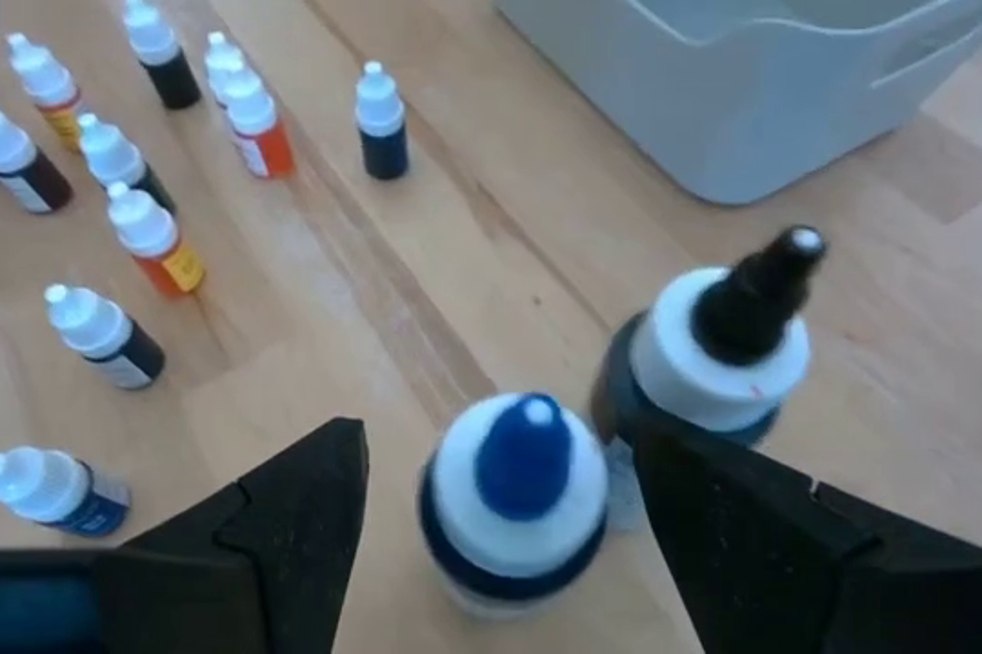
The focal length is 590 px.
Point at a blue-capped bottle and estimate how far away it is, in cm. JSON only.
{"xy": [513, 487], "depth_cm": 8.5}
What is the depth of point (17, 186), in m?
0.228
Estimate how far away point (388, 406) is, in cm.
20.0
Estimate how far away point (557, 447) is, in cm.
8.2
